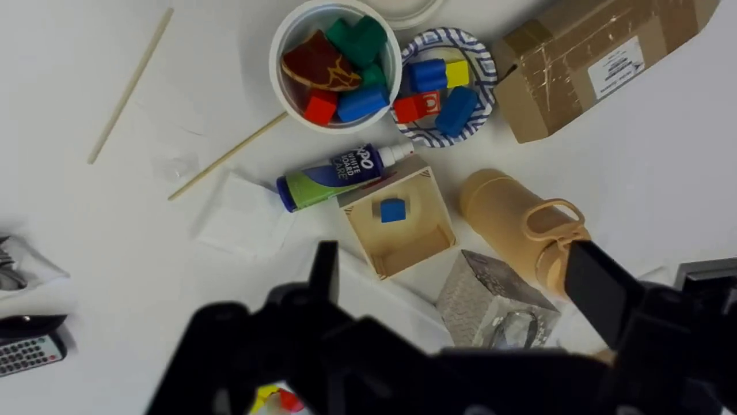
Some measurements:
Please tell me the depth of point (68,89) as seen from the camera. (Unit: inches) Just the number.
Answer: 19.9
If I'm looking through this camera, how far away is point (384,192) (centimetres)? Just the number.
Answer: 62.6
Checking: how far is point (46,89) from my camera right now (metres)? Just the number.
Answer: 0.501
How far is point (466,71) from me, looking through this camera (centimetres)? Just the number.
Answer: 55.3
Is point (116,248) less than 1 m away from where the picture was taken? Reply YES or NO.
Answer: YES.
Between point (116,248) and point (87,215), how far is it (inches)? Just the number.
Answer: 2.3
